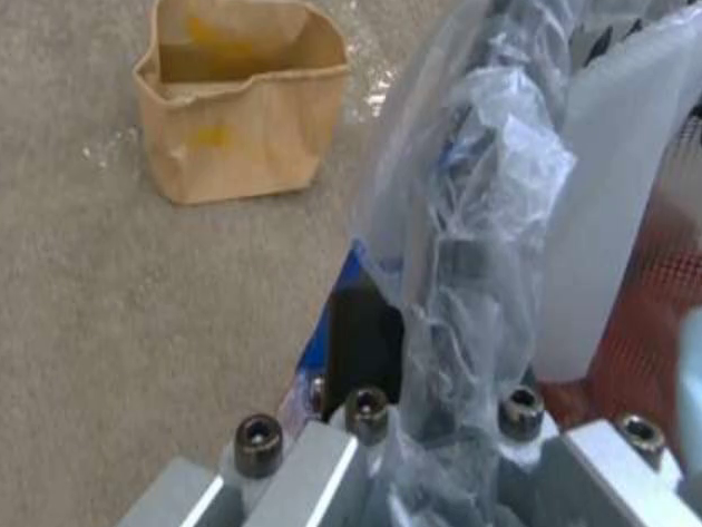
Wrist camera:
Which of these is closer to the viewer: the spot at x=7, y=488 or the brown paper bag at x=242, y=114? the spot at x=7, y=488
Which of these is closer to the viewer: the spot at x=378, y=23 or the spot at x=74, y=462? the spot at x=74, y=462
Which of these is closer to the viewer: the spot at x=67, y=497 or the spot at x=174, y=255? the spot at x=67, y=497
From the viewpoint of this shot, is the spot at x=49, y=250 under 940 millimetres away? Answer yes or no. yes
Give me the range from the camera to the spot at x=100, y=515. approximately 357 millimetres
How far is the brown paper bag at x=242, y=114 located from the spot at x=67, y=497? approximately 244 millimetres
